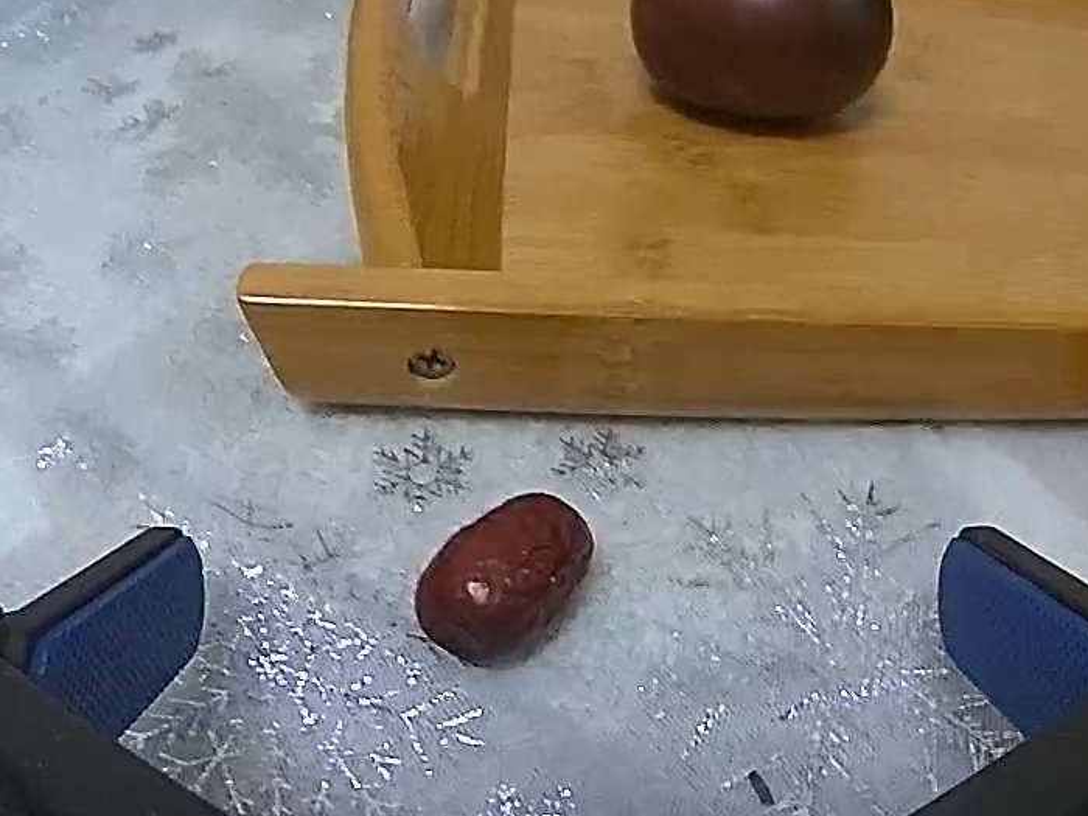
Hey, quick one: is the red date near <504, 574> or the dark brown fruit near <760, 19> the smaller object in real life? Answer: the red date
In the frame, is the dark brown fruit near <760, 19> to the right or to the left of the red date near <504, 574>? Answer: right
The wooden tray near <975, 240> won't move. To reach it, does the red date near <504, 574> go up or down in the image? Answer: up
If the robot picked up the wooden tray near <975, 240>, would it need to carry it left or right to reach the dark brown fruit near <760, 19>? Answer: left
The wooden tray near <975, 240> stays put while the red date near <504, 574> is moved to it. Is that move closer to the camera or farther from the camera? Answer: farther
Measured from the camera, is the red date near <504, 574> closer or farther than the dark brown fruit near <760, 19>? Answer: closer
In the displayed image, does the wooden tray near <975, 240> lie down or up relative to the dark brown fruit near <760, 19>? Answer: down
